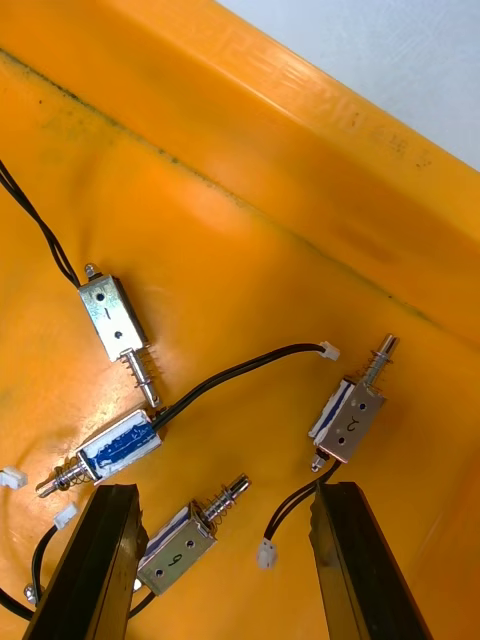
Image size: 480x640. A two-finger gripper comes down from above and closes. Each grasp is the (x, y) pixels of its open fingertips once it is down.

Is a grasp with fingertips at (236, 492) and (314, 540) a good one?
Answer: No

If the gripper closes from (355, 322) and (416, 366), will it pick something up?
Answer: No

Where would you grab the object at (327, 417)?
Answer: [[314, 374], [388, 424]]

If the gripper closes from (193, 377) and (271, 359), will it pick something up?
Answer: No

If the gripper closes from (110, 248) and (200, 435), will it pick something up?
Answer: Yes

